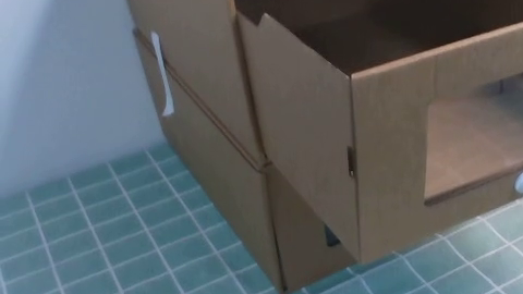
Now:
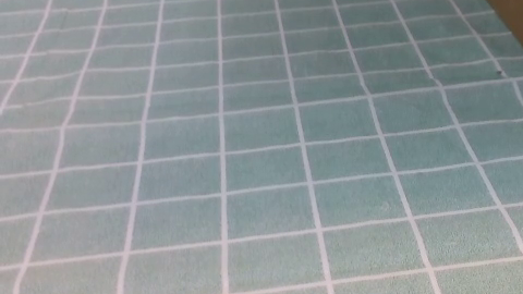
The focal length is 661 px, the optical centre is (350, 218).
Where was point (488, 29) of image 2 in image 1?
[239, 264]
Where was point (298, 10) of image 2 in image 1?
[78, 281]
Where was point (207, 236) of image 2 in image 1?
out of view
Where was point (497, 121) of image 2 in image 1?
out of view
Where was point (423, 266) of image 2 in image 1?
out of view
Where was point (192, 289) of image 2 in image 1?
out of view
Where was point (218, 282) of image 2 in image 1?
out of view
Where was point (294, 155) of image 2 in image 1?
out of view
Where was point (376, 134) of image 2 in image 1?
out of view
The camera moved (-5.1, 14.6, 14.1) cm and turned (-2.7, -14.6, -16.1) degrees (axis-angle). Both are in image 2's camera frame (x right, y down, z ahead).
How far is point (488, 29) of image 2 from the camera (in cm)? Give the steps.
Same point in image 1: (239, 264)
Lens distortion: small
Corrected for the turn = (239, 264) rotated by (2.7, 14.6, 16.1) degrees = (403, 224)
Parallax in y = 224 - 29 = 195 px
Pixels from centre = 224 - 218 = 6 px
Depth = (focal length · move down - pixels from centre · move ahead) / parallax = (661 · 14.6 - 6 · 14.1) / 195 = (9650.6 - 84.6) / 195 = 9566 / 195 = 49.1 cm
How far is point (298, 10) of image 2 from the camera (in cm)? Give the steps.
Same point in image 1: (78, 281)
Lens distortion: small
Corrected for the turn = (78, 281) rotated by (2.7, 14.6, 16.1) degrees = (256, 197)
Parallax in y = 197 - 10 = 187 px
Pixels from centre = 197 - 218 = -21 px
Depth = (focal length · move down - pixels from centre · move ahead) / parallax = (661 · 14.6 - (-21) · 14.1) / 187 = (9650.6 - (-296.1)) / 187 = 9946.7 / 187 = 53.2 cm
